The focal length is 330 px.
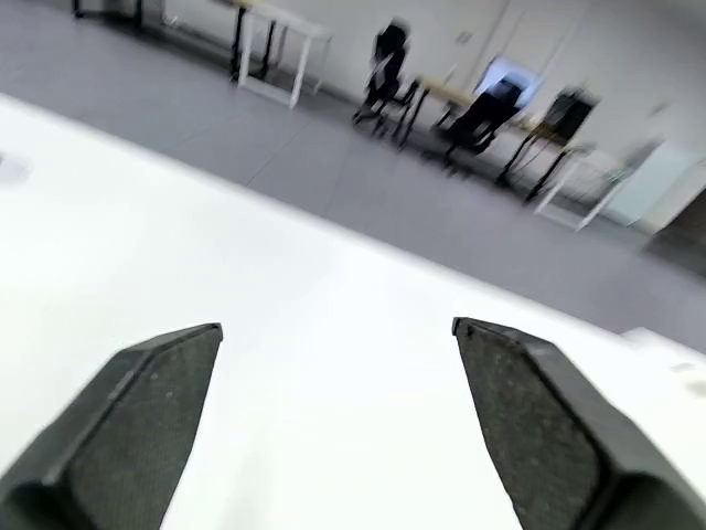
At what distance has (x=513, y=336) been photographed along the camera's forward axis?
2.91 inches

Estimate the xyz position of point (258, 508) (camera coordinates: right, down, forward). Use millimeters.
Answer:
(-44, 106, 164)

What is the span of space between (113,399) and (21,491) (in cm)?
1.7

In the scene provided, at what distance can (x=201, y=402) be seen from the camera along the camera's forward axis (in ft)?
0.290

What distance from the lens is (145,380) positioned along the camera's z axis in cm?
6.5

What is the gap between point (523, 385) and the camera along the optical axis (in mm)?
68

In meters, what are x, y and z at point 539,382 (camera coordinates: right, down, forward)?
(0.036, 0.017, 0.063)

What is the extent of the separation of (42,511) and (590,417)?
3.29 inches

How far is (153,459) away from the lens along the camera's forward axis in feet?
0.221

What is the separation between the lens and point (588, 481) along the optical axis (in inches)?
2.05

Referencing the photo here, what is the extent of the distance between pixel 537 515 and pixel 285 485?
0.471 feet

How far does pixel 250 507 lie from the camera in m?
0.164

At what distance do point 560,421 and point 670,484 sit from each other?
0.016 meters

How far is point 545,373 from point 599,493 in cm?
2.0

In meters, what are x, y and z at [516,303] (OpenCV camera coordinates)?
(0.194, 0.013, 0.384)

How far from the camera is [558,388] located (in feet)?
0.195

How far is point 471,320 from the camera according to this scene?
0.095 meters

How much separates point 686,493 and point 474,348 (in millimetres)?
50
